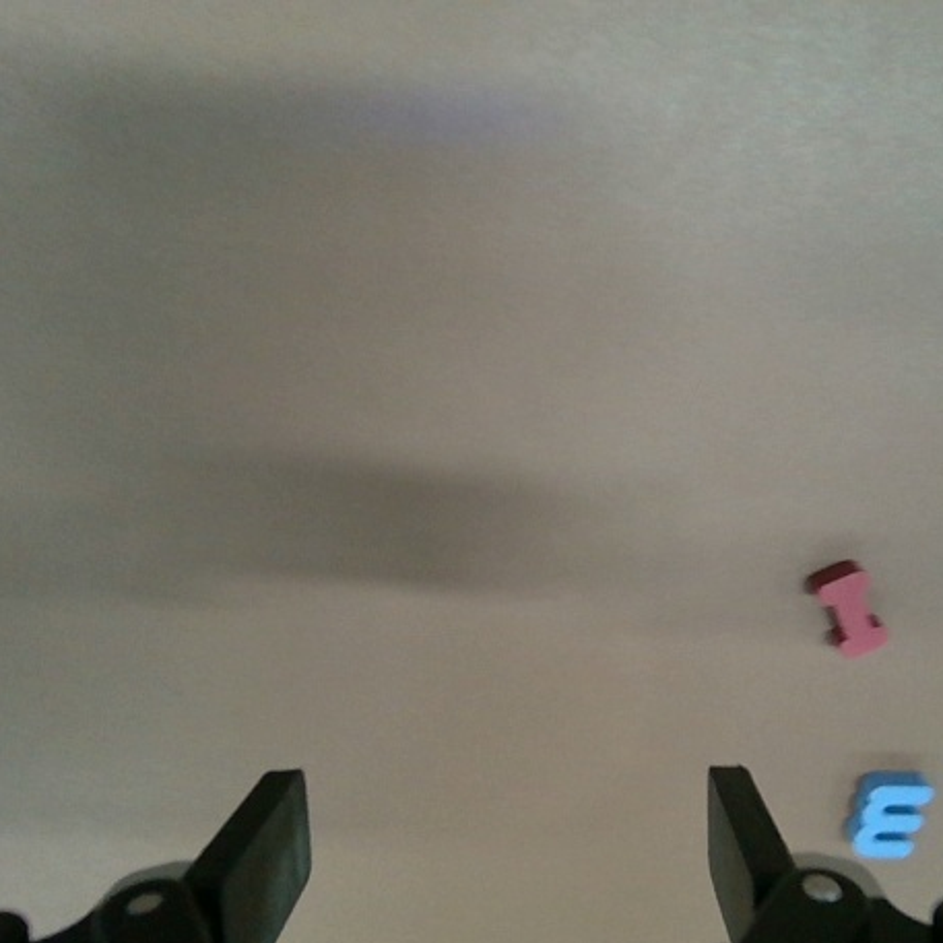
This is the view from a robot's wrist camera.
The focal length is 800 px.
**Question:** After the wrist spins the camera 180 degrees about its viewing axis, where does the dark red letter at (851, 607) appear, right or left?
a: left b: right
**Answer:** a: left

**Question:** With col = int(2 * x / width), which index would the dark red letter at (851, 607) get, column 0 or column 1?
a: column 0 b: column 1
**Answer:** b: column 1

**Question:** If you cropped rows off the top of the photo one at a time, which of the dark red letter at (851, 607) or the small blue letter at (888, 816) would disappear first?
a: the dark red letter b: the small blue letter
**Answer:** a: the dark red letter

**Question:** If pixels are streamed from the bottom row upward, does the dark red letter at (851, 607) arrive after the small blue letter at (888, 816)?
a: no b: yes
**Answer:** b: yes

